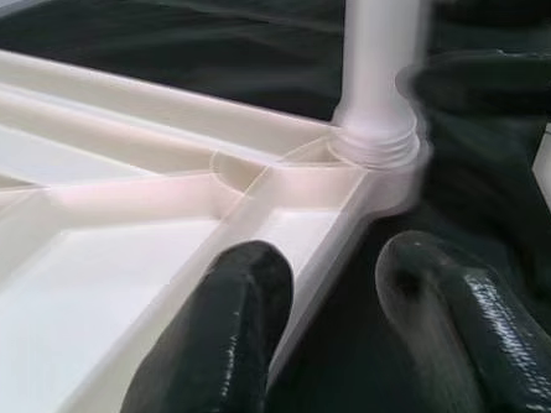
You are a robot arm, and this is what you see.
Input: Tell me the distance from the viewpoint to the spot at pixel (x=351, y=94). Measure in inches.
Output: 10.5 inches
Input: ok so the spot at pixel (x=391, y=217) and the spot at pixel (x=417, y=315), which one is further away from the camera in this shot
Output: the spot at pixel (x=391, y=217)
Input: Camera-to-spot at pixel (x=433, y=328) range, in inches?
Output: 2.9 inches
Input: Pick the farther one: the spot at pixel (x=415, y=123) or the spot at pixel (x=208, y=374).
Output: the spot at pixel (x=415, y=123)
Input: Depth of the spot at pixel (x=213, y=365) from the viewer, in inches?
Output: 2.4 inches
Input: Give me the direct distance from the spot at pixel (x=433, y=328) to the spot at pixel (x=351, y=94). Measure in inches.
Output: 8.2 inches
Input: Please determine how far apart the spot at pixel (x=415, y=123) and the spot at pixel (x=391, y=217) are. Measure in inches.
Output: 2.1 inches
